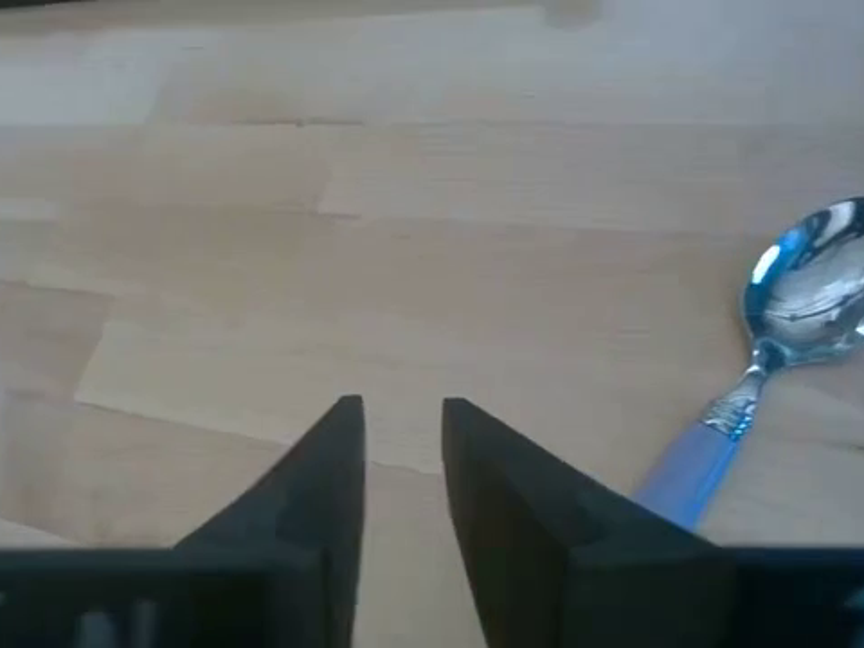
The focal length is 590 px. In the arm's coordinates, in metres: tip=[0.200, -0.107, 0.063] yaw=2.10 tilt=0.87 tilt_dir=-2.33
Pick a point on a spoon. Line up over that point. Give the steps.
Spoon: at (794, 353)
Spot straight below the gripper: (473, 495)
Error right in the picture ≈ 0.092 m
Error up in the picture ≈ 0.032 m
Picture right, in the arm's axes = (cos(yaw), sin(yaw)) = (cos(2.10), sin(2.10)) = (-0.505, 0.863)
Picture up, in the arm's axes = (-sin(yaw), cos(yaw)) = (-0.863, -0.505)
Move = error right × picture right + error up × picture up = 0.092 × (-0.505, 0.863) + 0.032 × (-0.863, -0.505) = (-0.074, 0.063) m
New position = tip + move = (0.200, -0.107) + (-0.074, 0.063) = (0.126, -0.044) m
Length of the move = √((-0.074)² + 0.063²) = 0.097 m
Lined up before moving (within 0.02 m)? 0.097 ≥ 0.02, so no
